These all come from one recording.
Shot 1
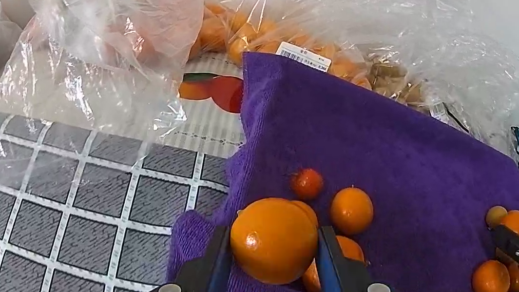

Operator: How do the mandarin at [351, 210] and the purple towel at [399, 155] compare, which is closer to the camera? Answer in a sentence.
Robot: Between the mandarin at [351, 210] and the purple towel at [399, 155], the one that comes first in depth is the mandarin.
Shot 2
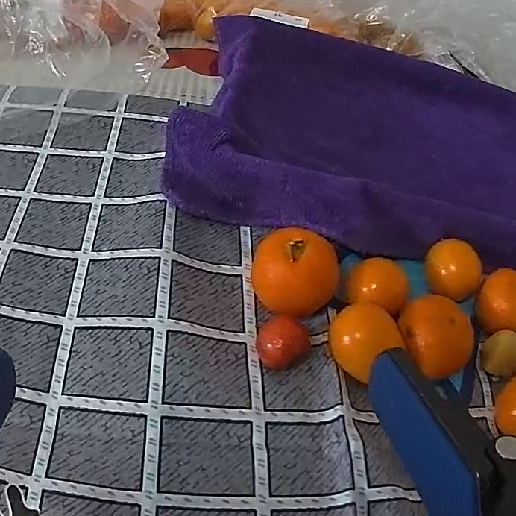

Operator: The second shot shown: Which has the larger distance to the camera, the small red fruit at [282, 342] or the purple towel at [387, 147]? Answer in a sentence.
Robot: Of the small red fruit at [282, 342] and the purple towel at [387, 147], the one farther from the camera is the purple towel.
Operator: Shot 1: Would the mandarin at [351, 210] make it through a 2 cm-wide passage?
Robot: no
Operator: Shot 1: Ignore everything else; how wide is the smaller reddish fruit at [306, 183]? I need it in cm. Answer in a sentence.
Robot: A grasp on the smaller reddish fruit at [306, 183] requires a jaw opening of about 2.3 cm.
